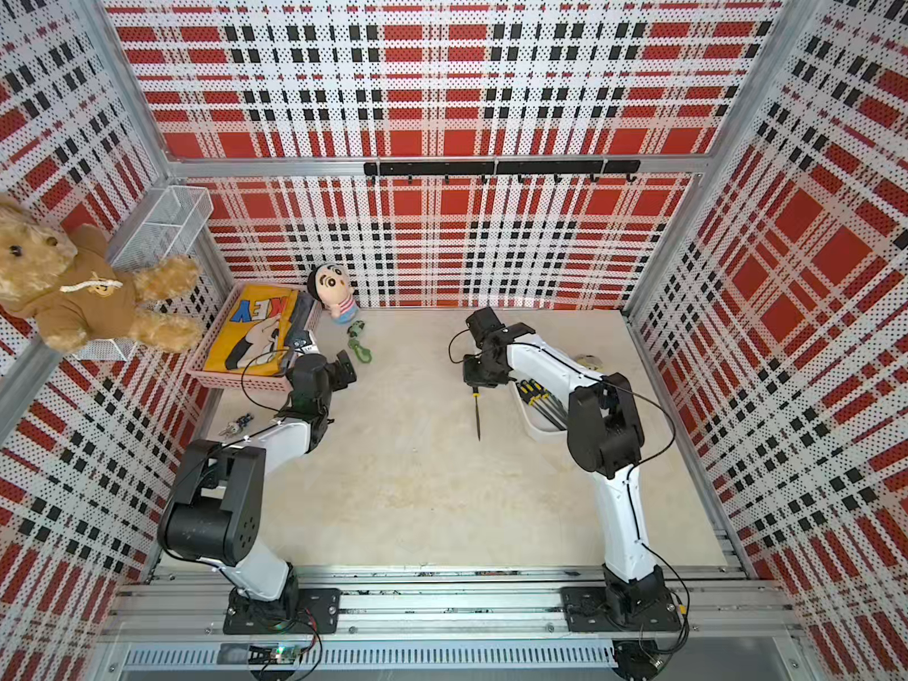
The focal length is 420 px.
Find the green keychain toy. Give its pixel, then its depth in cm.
(364, 354), 114.0 cm
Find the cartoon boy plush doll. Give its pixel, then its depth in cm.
(332, 285), 110.3 cm
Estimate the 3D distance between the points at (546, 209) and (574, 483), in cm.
65.5
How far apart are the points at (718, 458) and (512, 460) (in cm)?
46.2
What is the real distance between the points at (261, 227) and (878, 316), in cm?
120.0
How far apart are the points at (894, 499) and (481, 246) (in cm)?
89.5
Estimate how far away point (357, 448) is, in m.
0.968
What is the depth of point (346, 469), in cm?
93.3
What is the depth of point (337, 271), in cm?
113.3
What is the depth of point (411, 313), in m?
1.274
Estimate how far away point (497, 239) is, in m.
1.110
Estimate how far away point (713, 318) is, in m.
0.946
